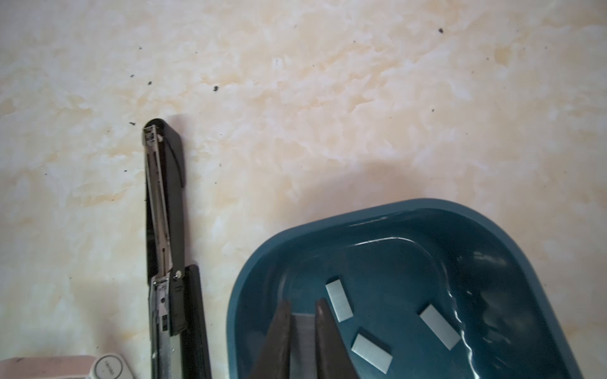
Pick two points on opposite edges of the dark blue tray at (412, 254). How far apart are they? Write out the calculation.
Physical size ≈ 15.8 cm
Edge pixels: (233, 288), (541, 288)
Size in the image = 541 - 233 = 308 px
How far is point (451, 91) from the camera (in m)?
0.201
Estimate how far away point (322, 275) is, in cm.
17.7
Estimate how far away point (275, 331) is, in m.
0.073
